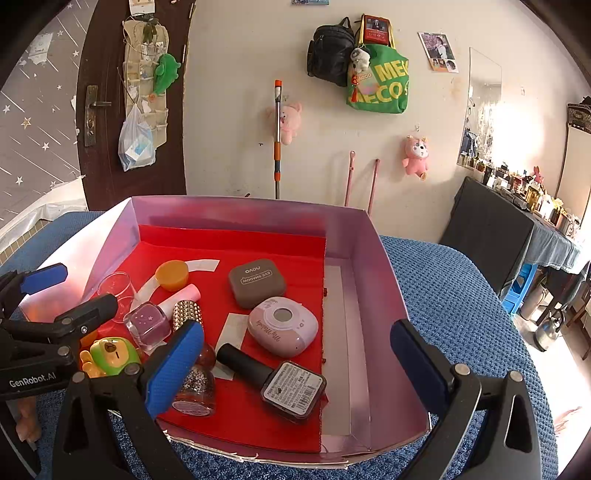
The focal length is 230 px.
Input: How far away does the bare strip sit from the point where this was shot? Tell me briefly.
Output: Along the camera's viewing axis, the bare strip is 186 millimeters out.
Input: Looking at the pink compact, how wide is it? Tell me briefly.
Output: The width across the pink compact works out to 50 millimeters.
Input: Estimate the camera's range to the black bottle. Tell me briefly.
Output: Relative to the camera, the black bottle sits at a depth of 125 millimeters.
